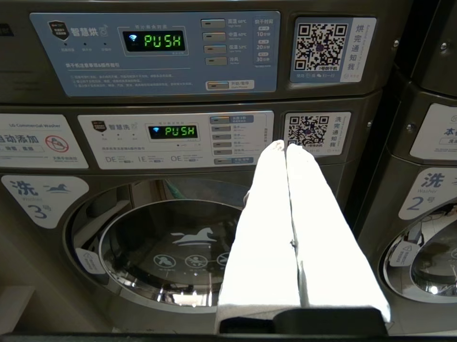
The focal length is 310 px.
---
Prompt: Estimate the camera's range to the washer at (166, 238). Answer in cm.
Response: 71.4 centimeters

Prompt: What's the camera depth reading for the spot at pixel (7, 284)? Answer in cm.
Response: 87.7 centimeters

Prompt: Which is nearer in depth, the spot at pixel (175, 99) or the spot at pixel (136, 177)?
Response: The spot at pixel (175, 99)

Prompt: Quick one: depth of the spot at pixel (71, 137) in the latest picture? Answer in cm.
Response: 50.0 centimeters

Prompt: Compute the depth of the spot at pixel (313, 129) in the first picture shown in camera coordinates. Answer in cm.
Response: 48.9 centimeters

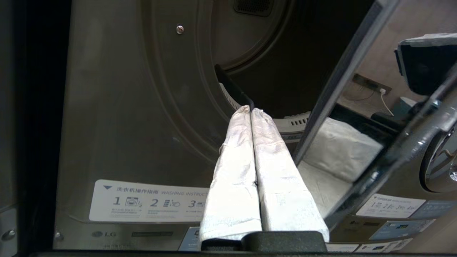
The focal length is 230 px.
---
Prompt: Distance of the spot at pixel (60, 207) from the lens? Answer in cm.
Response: 35.9 centimeters

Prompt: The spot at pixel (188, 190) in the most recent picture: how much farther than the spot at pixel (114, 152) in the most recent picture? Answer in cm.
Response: 8.8 centimeters

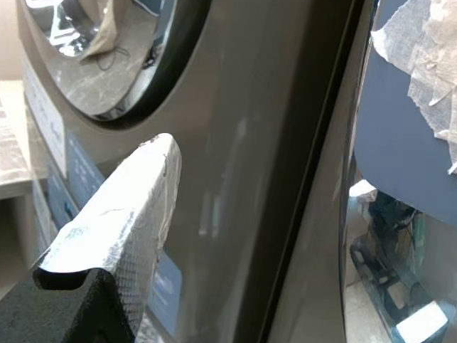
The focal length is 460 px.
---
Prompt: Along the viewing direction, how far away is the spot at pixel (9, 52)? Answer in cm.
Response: 136.8 centimeters

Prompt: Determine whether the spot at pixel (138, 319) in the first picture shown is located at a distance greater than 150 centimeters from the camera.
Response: No

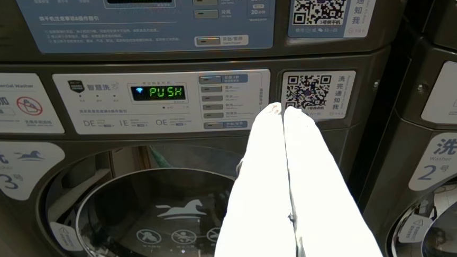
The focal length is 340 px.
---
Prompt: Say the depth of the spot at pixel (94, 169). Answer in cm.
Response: 60.8 centimeters

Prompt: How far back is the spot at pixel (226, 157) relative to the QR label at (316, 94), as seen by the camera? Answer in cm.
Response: 8.8 centimeters

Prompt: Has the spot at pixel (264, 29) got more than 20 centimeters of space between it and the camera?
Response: Yes

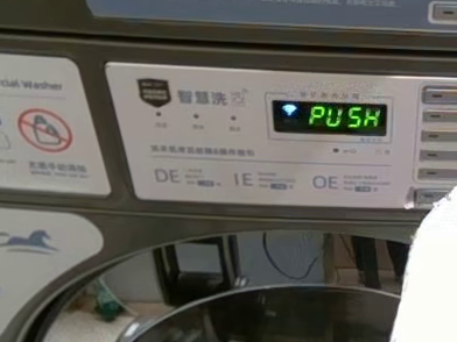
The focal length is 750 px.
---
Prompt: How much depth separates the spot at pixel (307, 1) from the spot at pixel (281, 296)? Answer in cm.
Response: 18.2 centimeters

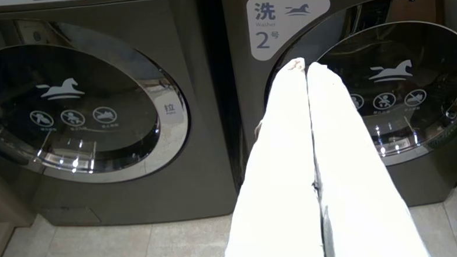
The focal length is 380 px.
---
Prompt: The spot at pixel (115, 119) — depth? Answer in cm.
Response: 97.4 centimeters

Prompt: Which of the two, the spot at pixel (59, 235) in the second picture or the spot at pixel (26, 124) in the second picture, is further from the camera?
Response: The spot at pixel (59, 235) in the second picture

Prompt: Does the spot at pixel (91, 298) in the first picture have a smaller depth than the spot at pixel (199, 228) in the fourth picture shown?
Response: No

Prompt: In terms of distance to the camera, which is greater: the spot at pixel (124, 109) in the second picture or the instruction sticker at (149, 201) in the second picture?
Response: The instruction sticker at (149, 201) in the second picture

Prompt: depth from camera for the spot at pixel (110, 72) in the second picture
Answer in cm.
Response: 27.6 centimeters

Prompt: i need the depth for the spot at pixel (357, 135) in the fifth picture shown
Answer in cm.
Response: 48.7 centimeters

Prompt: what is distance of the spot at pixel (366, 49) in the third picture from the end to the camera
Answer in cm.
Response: 45.2 centimeters

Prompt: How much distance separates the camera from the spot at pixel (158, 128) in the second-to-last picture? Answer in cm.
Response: 51.2 centimeters

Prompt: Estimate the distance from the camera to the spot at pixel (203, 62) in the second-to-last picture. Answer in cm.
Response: 47.6 centimeters

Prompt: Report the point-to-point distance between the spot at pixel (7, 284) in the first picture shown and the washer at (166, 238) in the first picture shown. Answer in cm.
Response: 49.9 centimeters

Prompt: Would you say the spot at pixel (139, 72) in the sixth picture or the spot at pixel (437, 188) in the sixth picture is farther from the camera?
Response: The spot at pixel (437, 188) in the sixth picture

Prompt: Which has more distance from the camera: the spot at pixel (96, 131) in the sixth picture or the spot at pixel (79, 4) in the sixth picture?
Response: The spot at pixel (96, 131) in the sixth picture

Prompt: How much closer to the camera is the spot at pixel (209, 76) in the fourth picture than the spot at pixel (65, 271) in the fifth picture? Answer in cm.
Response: 15.4 centimeters

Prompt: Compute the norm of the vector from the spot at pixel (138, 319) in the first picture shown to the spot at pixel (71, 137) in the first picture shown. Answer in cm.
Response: 74.7 centimeters

